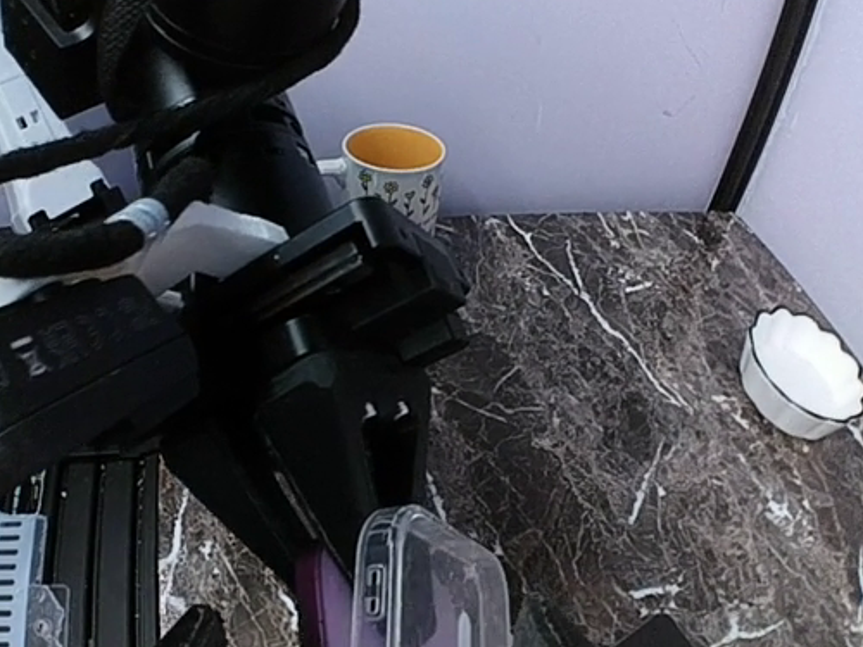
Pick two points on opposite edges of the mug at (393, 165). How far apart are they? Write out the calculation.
True size ≈ 9.0 cm
Endpoints: (342, 143), (440, 186)
Size in pixels = √((440 - 342)² + (186 - 143)²) = 107 px
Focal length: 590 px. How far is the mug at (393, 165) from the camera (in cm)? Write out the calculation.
Depth = focal length × true size / size in pixels = 590 × 9.0 / 107 = 49.6 cm
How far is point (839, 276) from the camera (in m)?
0.551
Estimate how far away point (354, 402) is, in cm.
13.3
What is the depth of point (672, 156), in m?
0.675
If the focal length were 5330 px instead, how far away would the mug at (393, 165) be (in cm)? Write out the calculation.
Depth = focal length × true size / size in pixels = 5330 × 9.0 / 107 = 448.3 cm
